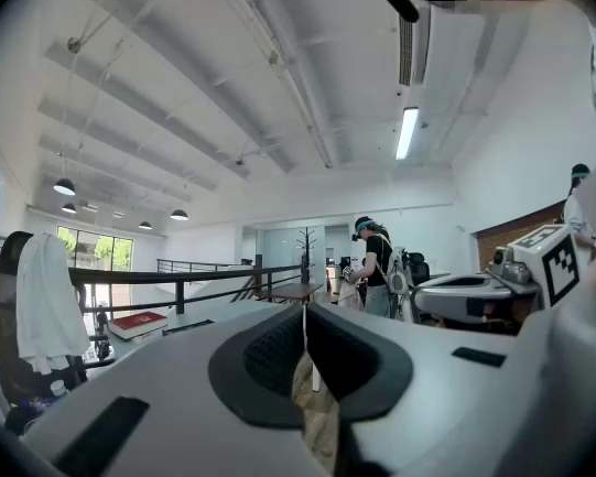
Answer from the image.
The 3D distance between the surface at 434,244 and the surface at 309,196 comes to 3.03 m.
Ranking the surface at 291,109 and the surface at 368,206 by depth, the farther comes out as the surface at 368,206.
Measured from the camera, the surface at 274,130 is 2.82 m away.
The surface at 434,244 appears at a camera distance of 2.86 m.
